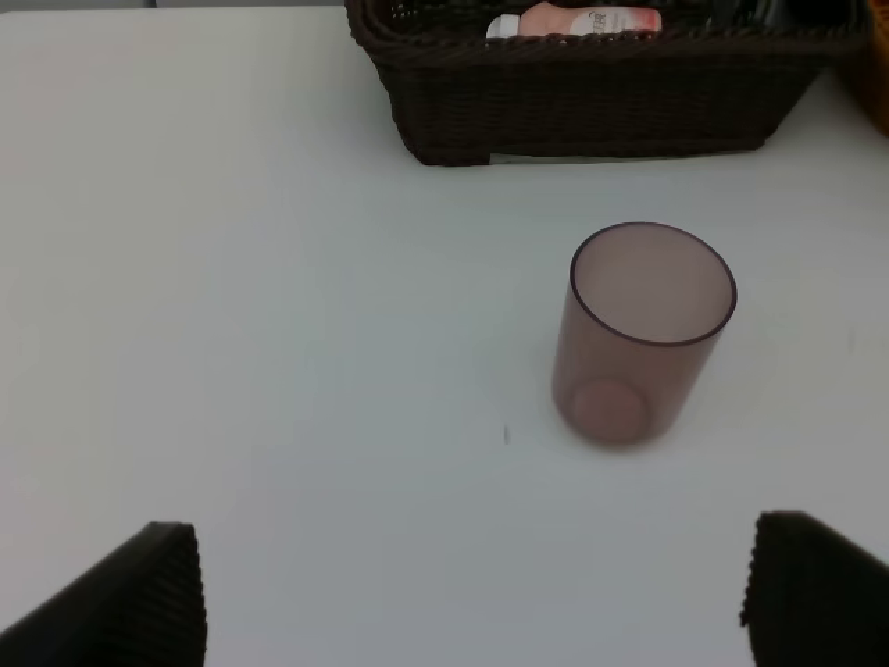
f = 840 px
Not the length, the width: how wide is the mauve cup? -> 6.3cm
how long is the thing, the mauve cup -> 10.3cm
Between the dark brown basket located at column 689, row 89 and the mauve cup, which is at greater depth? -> the dark brown basket
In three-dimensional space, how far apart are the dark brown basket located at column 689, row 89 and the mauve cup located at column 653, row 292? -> 16.4cm
